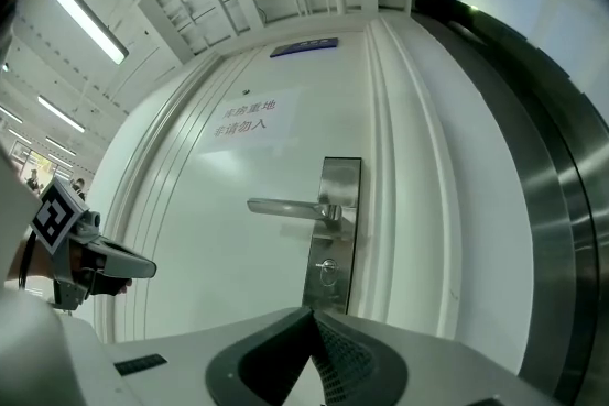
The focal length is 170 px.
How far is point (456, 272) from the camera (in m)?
0.17
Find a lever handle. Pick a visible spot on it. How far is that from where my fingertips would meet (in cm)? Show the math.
Where the fingertips would meet: at (307, 305), depth ≈ 10.7 cm
Lever handle: at (295, 209), depth ≈ 21.7 cm
Forward = object depth - fingertip depth = 21.7 - 10.7 = 11.0 cm
Right of the fingertips ≈ -2.2 cm
Down from the fingertips ≈ -7.7 cm
Distance = √(forward² + right² + down²) = √(11.0² + (-2.2)² + (-7.7)²) = 13.6 cm
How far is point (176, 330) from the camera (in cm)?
26.7
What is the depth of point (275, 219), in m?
0.29
